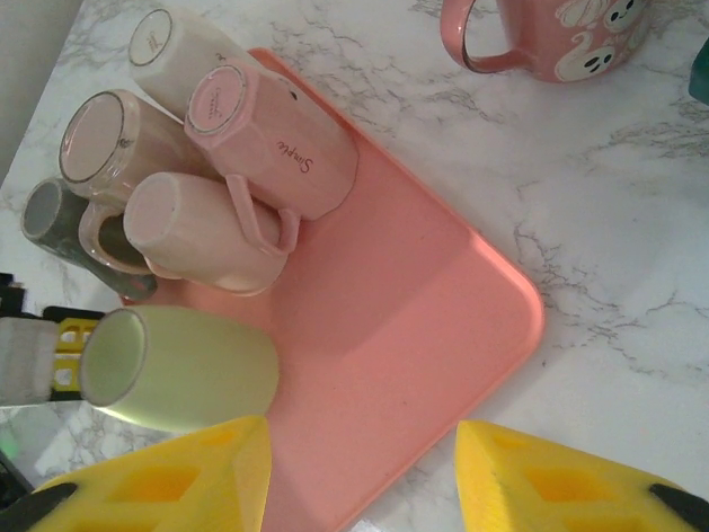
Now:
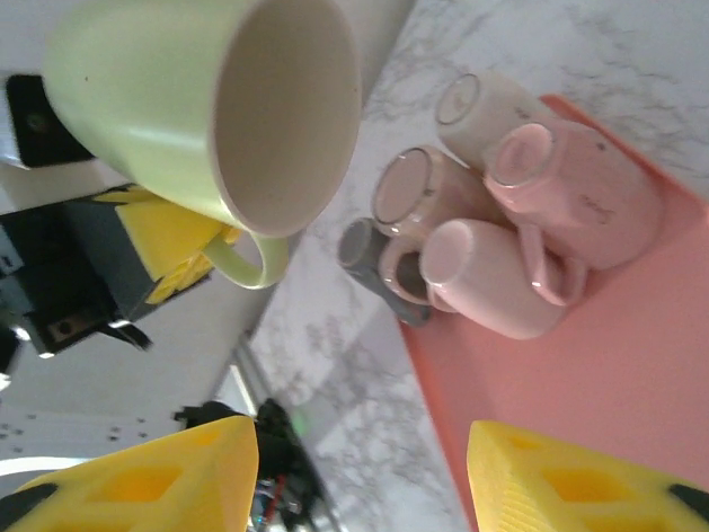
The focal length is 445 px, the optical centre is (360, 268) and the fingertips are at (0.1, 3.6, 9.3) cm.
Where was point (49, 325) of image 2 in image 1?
out of view
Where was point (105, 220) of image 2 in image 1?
out of view
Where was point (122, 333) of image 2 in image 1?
out of view
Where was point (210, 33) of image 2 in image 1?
out of view
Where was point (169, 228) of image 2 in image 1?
out of view
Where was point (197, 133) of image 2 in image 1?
out of view
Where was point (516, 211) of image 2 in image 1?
[218, 159]
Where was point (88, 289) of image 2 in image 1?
out of view
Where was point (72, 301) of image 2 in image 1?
out of view
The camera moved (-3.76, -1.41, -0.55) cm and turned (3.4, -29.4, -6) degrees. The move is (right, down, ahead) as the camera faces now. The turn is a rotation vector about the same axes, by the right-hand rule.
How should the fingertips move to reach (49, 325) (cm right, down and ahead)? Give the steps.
Same point in image 1: out of view, so can't triangulate
Depth by eye: about 20.4 cm
Right of the camera: about -14.5 cm
Down from the camera: about 2.6 cm
From the fingertips = (right, down, depth) - fingertips = (-14.5, 2.6, 20.4) - (0.1, 3.6, 9.3) = (-14.6, -1.0, 11.1) cm
Between the fingers? no
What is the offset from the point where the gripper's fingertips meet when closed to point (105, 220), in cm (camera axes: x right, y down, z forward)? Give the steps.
Same point in image 1: out of view, so can't triangulate
Depth by eye: about 19.0 cm
Right of the camera = (x - centre x) * depth / focal length = (105 - 360) * 19.0 / 445 = -10.9 cm
Down from the camera = (y - centre y) * depth / focal length = (220 - 268) * 19.0 / 445 = -2.0 cm
From the fingertips = (right, down, depth) - fingertips = (-10.9, -2.0, 19.0) - (0.1, 3.6, 9.3) = (-11.0, -5.6, 9.7) cm
Between the fingers? no
